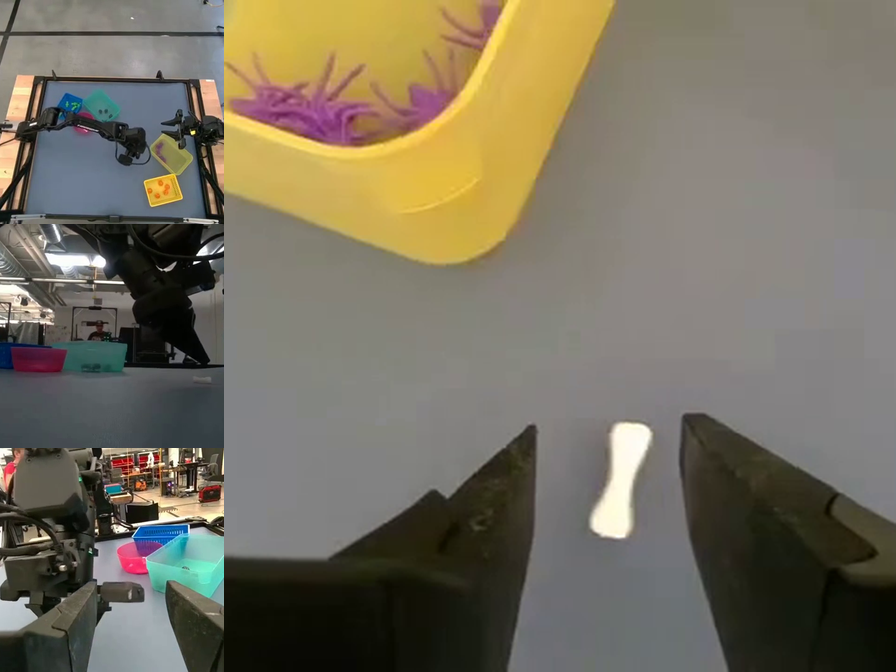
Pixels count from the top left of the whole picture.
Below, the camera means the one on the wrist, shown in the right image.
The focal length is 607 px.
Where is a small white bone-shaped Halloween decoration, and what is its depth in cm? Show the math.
Pixel: (620, 480)
Endpoints: (608, 536), (632, 423)
Apparent span = sqrt((632 - 608)^2 + (536 - 423)^2) = 116 px
Real span: about 2.5 cm
Distance from the camera = focal length * real span / apparent span = 607 * 2.5 / 116 = 13.1 cm
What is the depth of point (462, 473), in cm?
13.7
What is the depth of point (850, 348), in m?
0.14
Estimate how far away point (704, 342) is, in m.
0.14
